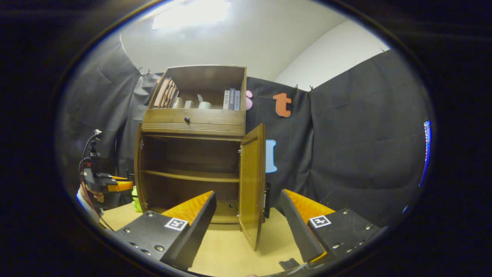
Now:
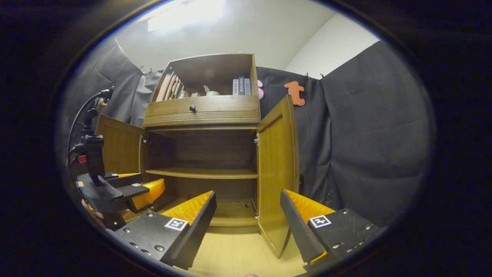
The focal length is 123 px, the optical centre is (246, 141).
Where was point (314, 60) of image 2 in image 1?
[306, 72]
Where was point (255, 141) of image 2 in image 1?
[239, 151]
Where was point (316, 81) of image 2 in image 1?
[304, 93]
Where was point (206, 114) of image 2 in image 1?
[198, 125]
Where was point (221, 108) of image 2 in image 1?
[211, 121]
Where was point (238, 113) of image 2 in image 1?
[226, 127]
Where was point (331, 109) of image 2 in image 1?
[315, 122]
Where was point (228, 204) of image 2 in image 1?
hidden
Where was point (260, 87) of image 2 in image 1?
[250, 97]
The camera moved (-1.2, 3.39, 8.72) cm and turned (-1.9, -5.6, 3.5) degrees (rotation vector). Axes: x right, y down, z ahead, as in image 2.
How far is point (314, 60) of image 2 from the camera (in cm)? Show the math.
Match in image 1: (306, 72)
Lens distortion: too large to triangulate
Estimated depth ~ 115.6 cm
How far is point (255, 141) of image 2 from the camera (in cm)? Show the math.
Match in image 1: (239, 151)
Lens distortion: small
With the camera's turn undone = (239, 151) rotated by (1.9, 5.6, -3.5) degrees = (252, 147)
Disparity in y = 147 - 141 = 6 px, too small to triangulate
Estimated depth ~ 47.5 cm
